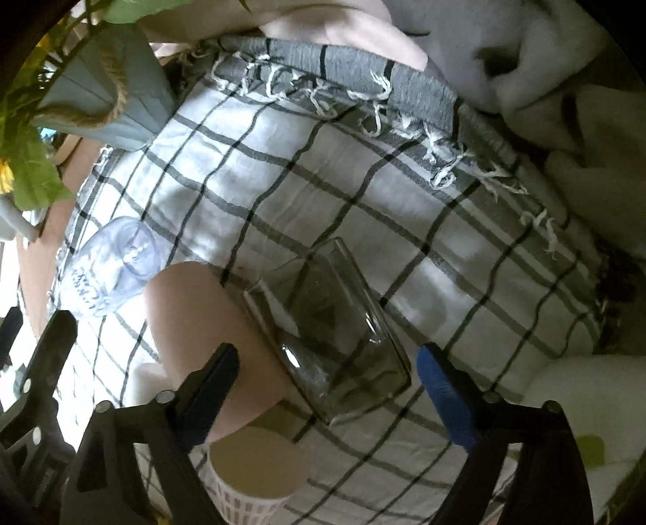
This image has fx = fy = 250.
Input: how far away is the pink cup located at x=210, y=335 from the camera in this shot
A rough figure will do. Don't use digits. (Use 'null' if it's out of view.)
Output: Twelve centimetres
